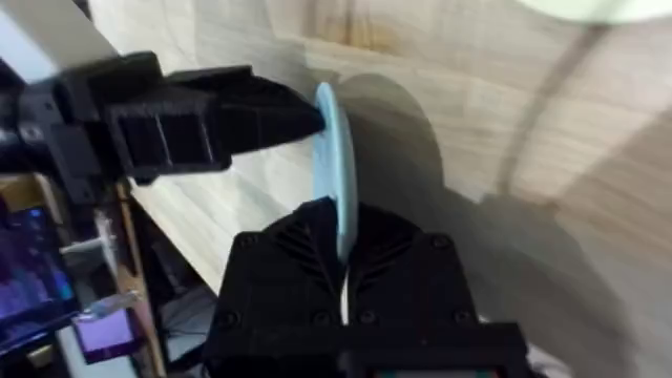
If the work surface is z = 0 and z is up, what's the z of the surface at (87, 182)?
13.1 centimeters
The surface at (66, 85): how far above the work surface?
12.8 centimeters
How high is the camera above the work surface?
15.3 centimeters
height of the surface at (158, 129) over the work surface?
9.9 centimeters
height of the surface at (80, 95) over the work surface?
12.4 centimeters
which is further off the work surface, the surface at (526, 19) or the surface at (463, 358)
the surface at (463, 358)
